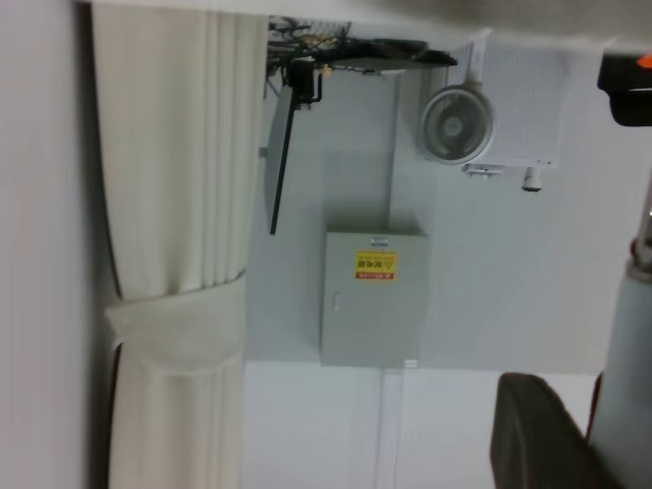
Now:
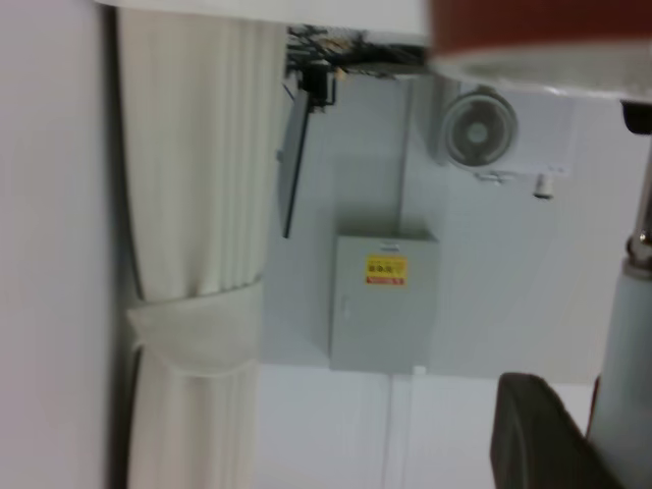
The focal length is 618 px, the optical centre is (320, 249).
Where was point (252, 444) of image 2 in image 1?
[236, 442]
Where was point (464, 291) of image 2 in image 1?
[453, 286]
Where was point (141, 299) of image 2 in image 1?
[119, 297]
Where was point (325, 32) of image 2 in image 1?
[308, 27]
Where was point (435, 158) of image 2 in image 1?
[422, 153]
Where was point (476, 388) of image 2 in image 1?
[466, 382]
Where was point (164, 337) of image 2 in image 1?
[144, 336]
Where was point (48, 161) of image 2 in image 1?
[19, 158]
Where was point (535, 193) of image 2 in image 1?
[524, 186]
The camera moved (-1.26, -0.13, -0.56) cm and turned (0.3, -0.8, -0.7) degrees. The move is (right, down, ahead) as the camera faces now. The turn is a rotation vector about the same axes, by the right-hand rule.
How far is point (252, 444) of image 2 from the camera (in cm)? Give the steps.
Match in image 1: (236, 442)
Lens distortion: small
Corrected for the turn = (236, 442) rotated by (-0.3, 0.8, 0.7) degrees = (242, 444)
Disparity in x = 242 - 252 = -10 px
Pixels from centre = 242 - 320 = -78 px
Depth = (focal length × move right - pixels from centre × move ahead) / disparity = (618 × (-1.26) - (-78) × (-0.56)) / (-10) = (-778.68 - 43.68) / (-10) = -822.36 / (-10) = 82.2 cm
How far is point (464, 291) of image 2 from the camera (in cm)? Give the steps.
Match in image 1: (453, 286)
Lens distortion: small
Corrected for the turn = (453, 286) rotated by (-0.3, 0.8, 0.7) degrees = (462, 291)
Disparity in x = 462 - 464 = -2 px, too small to triangulate
Depth by eye ≈ 314.8 cm
